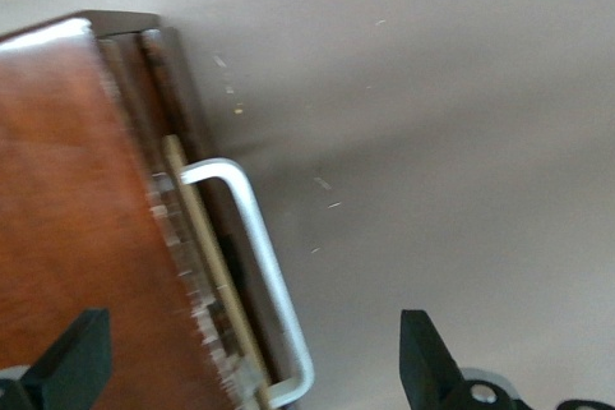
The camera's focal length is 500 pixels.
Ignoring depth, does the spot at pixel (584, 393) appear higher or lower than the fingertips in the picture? Lower.
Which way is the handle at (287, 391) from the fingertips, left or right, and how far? 0.010 m to the right.
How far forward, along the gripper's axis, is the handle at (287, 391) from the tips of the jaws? ~0.130 m.
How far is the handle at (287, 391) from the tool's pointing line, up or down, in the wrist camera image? 0.108 m down.
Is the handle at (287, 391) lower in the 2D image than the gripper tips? Yes.
